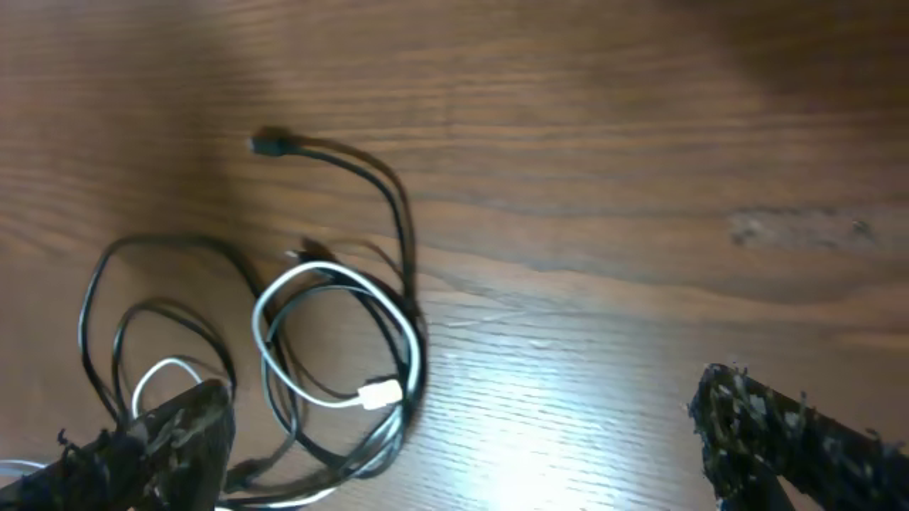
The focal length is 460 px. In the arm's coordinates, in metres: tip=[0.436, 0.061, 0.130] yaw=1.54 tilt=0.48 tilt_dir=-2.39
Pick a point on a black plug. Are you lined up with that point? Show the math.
Black plug: pixel (267, 142)
Spot straight below the gripper: (550, 301)
Gap right in the image ≈ -0.164 m
Gap up in the image ≈ 0.083 m
Image right, in the arm's axes = (cos(yaw), sin(yaw)) = (cos(1.54), sin(1.54)) = (0.031, 1.000)
Image up, in the arm's axes = (-sin(yaw), cos(yaw)) = (-1.000, 0.031)
Move = gap right × image right + gap up × image up = -0.164 × (0.031, 1.000) + 0.083 × (-1.000, 0.031) = (-0.088, -0.161) m
Goal = tip + move = (0.436, 0.061) + (-0.088, -0.161) = (0.348, -0.100) m
Distance to move = √((-0.088)² + (-0.161)²) = 0.183 m
Lined up (within 0.02 m)? 0.183 ≥ 0.02, so no
